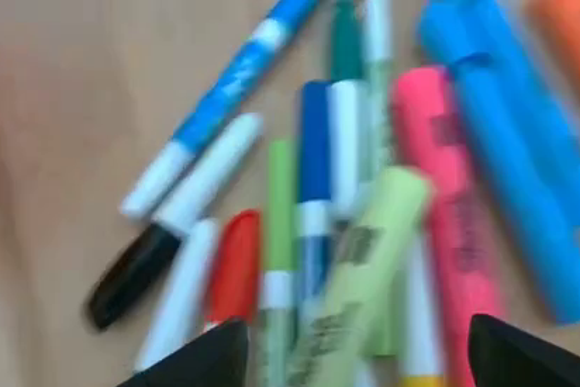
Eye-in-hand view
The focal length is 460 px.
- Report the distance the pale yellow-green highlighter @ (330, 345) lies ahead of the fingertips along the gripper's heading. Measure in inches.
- Approximately 0.5 in.
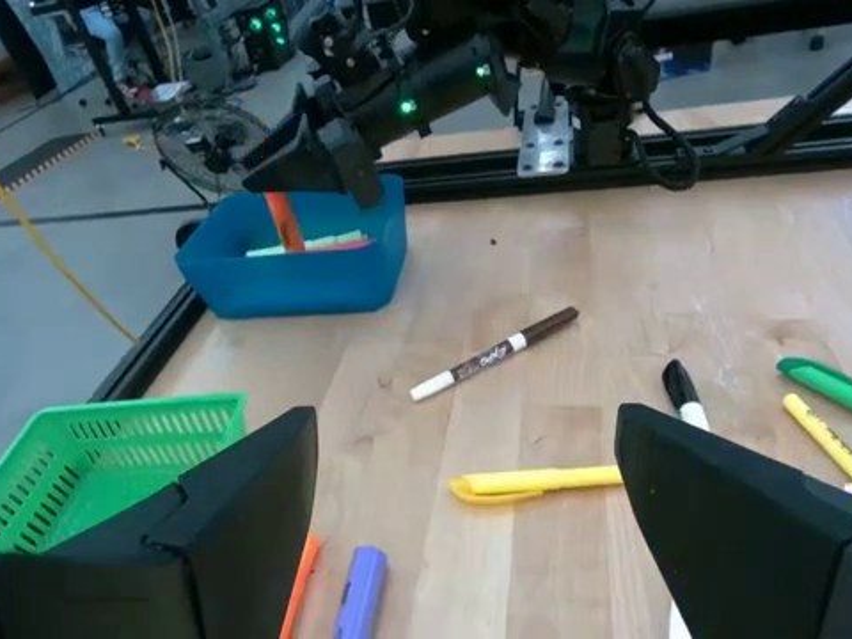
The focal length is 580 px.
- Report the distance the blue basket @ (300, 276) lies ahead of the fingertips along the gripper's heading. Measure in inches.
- Approximately 13.4 in.
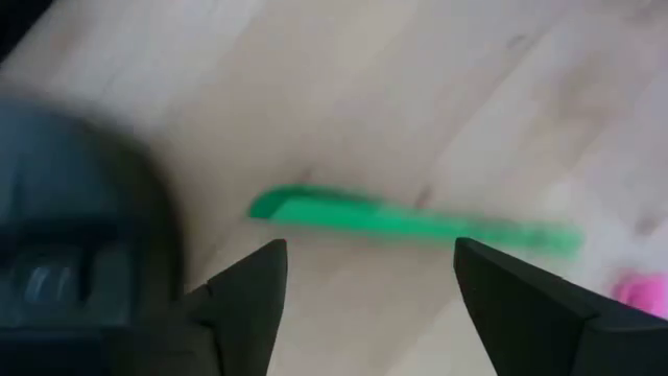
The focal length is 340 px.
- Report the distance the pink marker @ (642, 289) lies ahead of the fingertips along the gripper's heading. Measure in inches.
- Approximately 0.8 in.
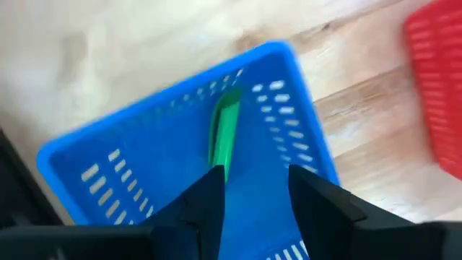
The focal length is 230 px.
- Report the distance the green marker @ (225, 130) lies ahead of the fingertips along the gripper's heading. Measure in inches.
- Approximately 1.8 in.
